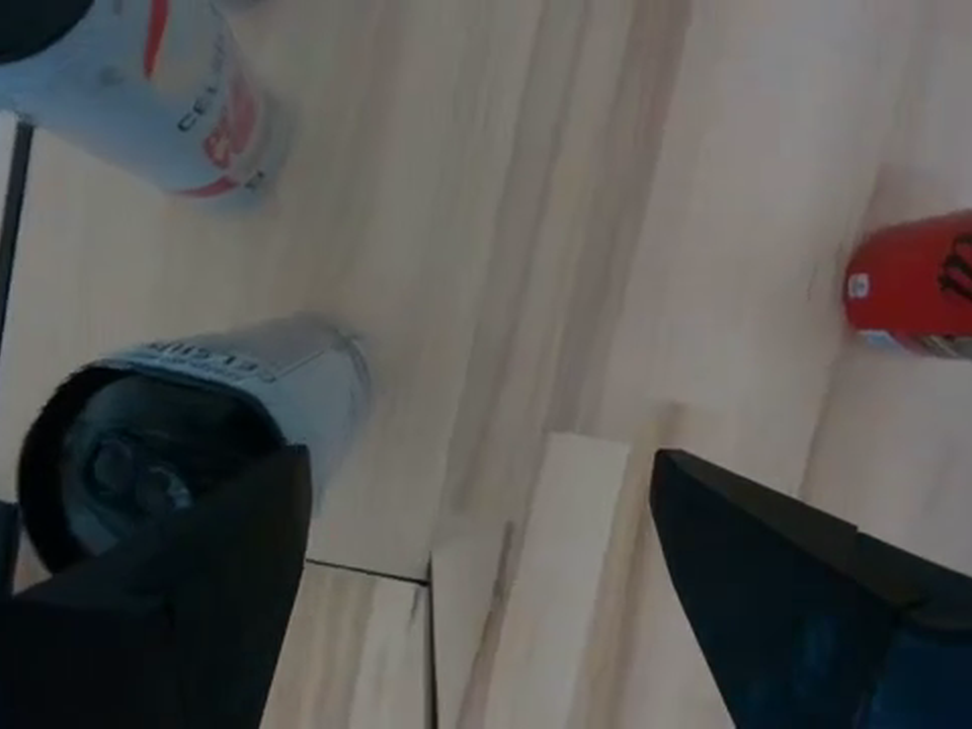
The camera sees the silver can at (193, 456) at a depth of 12 centimetres.
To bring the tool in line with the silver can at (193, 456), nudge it left.
